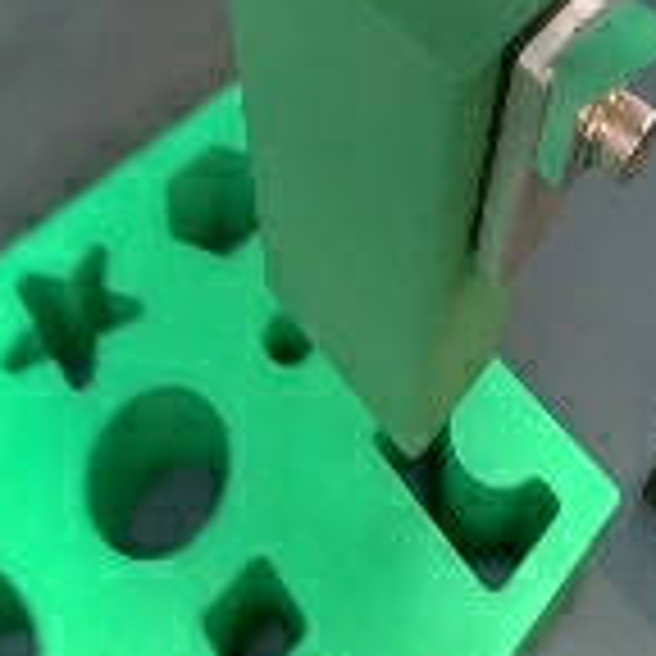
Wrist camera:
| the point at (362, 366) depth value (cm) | 17.9 |
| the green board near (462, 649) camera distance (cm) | 23.7 |
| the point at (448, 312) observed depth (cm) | 14.7 |
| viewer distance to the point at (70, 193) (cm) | 36.7 |
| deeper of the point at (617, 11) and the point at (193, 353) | point at (193, 353) |
